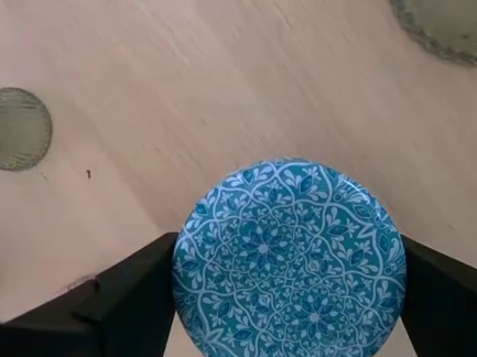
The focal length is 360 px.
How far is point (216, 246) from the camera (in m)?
0.088
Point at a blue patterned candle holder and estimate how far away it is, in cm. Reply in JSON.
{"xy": [289, 259], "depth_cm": 8.7}
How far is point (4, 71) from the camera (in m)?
0.294
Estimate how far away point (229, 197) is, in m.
0.088
